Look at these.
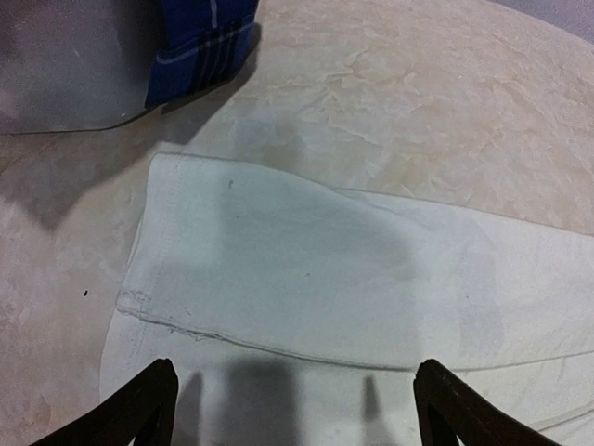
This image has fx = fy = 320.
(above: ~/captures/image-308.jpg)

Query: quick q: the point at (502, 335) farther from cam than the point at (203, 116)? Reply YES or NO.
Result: NO
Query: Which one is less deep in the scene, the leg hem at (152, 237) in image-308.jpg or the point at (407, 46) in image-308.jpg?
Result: the leg hem at (152, 237) in image-308.jpg
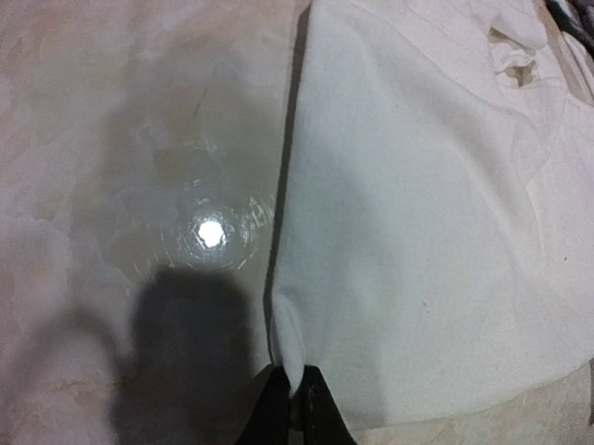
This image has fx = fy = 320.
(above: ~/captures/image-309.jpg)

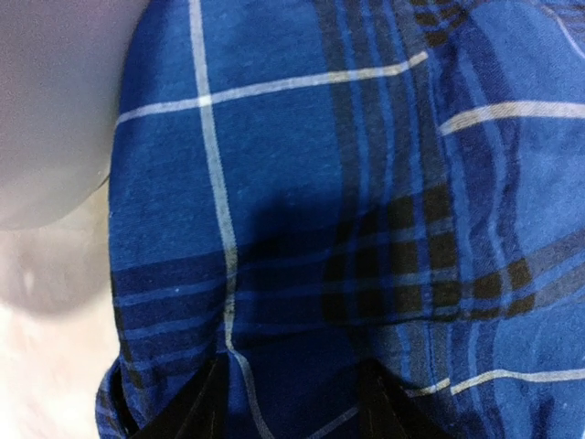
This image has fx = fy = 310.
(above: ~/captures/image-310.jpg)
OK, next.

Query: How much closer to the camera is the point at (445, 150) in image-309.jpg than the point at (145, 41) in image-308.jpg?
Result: 25mm
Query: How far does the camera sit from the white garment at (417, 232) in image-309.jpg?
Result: approximately 111mm
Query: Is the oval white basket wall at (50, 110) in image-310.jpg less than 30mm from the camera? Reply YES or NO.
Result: NO
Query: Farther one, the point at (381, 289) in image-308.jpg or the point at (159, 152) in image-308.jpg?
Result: the point at (159, 152) in image-308.jpg
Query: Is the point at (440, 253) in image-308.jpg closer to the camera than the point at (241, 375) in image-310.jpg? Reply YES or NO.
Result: NO
